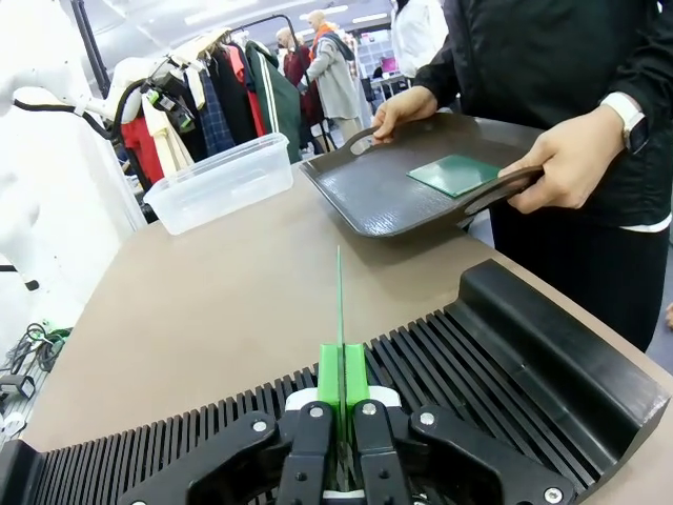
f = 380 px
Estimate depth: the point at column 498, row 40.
approx. 402 millimeters

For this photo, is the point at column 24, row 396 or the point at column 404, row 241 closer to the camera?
the point at column 404, row 241

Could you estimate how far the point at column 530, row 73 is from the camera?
approx. 384 millimeters

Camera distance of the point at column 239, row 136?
approx. 1807 millimeters

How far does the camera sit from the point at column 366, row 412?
approx. 103 millimeters

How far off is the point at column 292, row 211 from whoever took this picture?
approx. 644 millimeters

